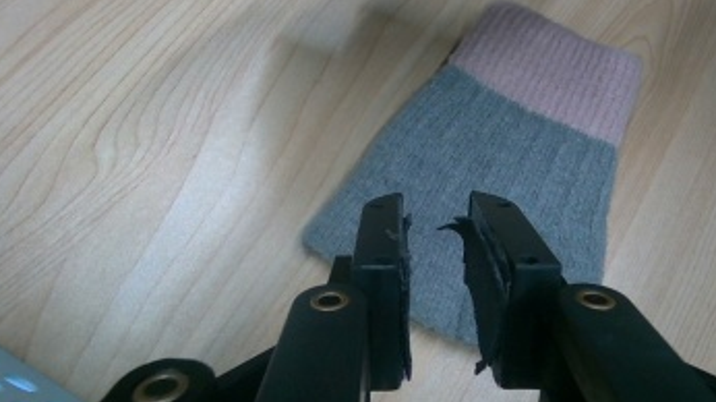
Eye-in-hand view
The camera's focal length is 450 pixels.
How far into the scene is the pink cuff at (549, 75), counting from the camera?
215 millimetres
